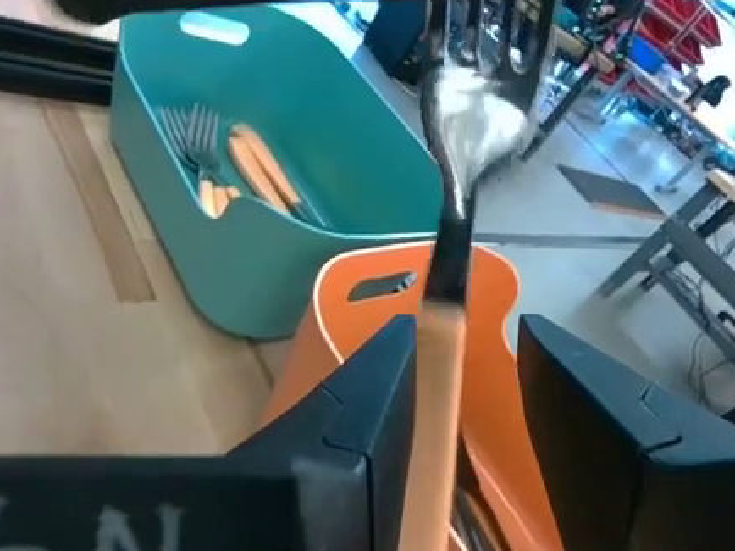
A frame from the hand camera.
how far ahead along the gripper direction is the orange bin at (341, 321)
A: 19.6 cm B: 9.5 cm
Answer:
A
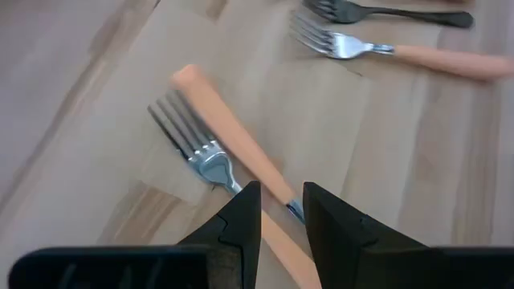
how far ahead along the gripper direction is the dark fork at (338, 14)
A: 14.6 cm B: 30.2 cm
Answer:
A
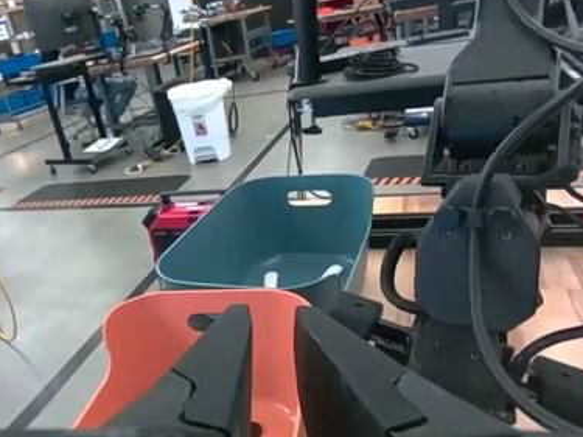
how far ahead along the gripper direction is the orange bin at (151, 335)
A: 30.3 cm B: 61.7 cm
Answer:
A
